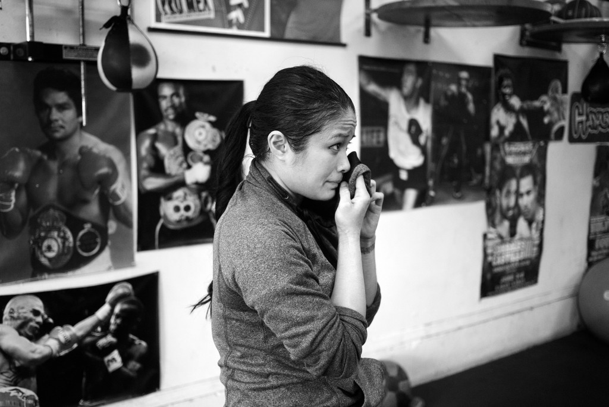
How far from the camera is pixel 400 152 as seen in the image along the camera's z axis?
300 centimetres

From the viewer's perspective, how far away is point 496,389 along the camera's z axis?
3.20 meters

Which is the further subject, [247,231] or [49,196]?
[49,196]

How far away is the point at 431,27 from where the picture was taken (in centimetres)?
308

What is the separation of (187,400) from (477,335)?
199 cm

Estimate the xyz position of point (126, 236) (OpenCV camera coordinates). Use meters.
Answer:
(-0.71, 0.13, 2.19)

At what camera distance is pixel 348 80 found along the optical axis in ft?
9.11

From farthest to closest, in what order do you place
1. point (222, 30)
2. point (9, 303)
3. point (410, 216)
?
1. point (410, 216)
2. point (222, 30)
3. point (9, 303)

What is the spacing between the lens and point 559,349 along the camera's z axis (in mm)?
3887

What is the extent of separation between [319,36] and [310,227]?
1.52 meters

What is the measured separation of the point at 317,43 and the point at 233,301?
173 cm

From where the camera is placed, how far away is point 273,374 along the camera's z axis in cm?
126

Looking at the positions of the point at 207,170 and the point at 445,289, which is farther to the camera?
the point at 445,289

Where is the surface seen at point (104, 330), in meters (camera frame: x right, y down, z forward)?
(-0.78, 0.49, 2.14)

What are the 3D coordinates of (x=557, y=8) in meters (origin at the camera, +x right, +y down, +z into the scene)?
(1.41, -1.09, 3.06)

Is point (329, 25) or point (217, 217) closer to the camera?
point (217, 217)

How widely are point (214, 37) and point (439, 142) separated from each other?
1465mm

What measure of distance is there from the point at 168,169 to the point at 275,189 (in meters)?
1.08

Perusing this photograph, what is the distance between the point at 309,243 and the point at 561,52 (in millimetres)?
3337

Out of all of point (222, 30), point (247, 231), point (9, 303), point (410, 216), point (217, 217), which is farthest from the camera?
point (410, 216)

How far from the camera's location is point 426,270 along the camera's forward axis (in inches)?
128

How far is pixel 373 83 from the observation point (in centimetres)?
286

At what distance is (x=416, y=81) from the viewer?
304 cm
